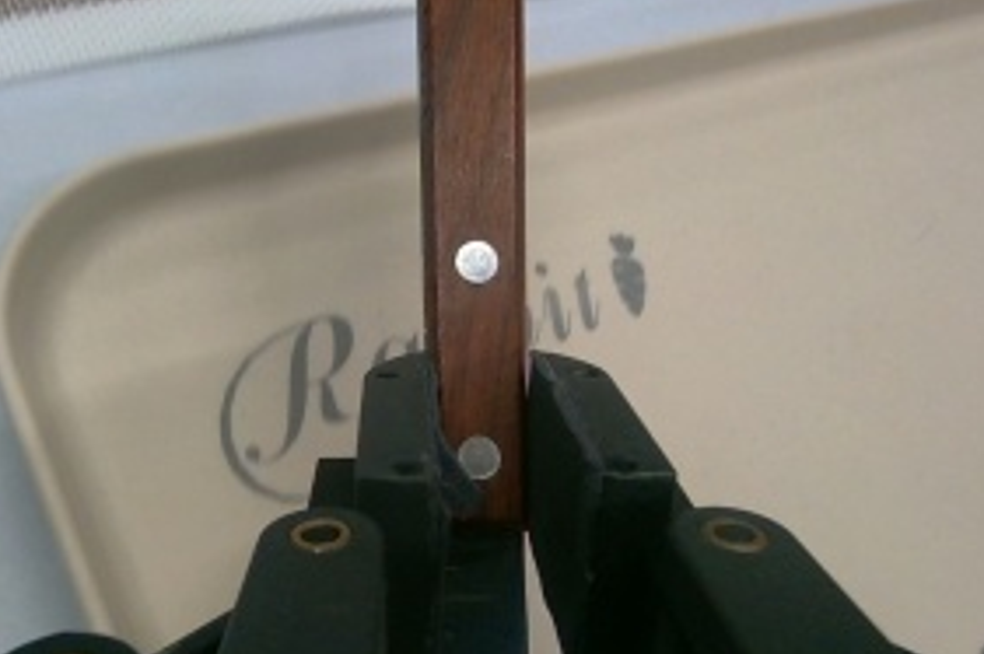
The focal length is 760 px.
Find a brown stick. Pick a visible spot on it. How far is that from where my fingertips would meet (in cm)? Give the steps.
Where the fingertips would meet: pixel (470, 423), depth ≈ 11.2 cm
Brown stick: pixel (456, 173), depth ≈ 9.4 cm
Ahead = object depth − fingertip depth = 9.4 − 11.2 = -1.8 cm
Right of the fingertips ≈ -0.3 cm
Down from the fingertips ≈ -3.1 cm
Total distance = √(ahead² + right² + down²) = √((-1.8)² + (-0.3)² + (-3.1)²) = 3.6 cm
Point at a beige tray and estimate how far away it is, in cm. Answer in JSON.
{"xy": [863, 173], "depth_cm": 20.3}
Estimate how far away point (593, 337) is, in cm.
16.1
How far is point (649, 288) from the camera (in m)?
0.169
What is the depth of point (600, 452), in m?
0.078
